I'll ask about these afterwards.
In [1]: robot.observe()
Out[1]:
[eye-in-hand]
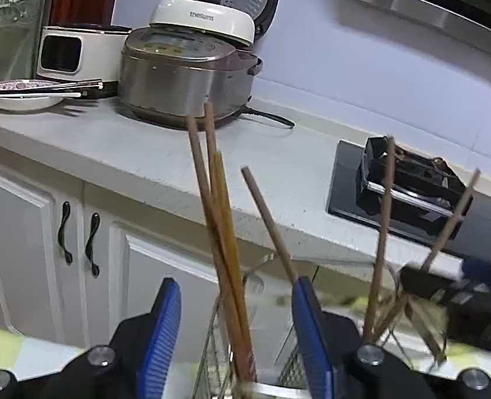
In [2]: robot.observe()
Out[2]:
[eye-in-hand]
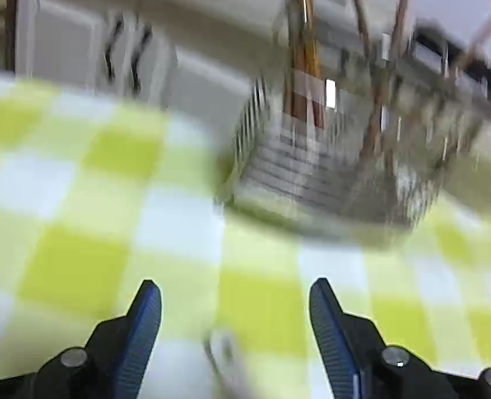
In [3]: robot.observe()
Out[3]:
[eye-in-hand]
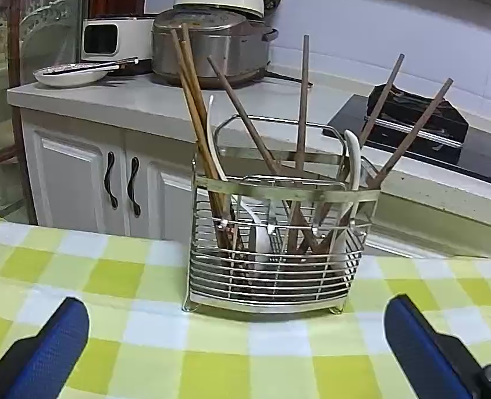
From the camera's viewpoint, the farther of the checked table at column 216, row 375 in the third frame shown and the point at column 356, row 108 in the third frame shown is the point at column 356, row 108 in the third frame shown.
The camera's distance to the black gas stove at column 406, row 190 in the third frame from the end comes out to 605 millimeters.
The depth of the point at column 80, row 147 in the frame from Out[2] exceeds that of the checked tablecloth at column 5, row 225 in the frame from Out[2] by 74 millimeters.
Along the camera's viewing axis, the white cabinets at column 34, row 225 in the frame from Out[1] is 615 millimeters out.
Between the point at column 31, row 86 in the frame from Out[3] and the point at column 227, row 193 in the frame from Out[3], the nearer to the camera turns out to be the point at column 227, row 193 in the frame from Out[3].
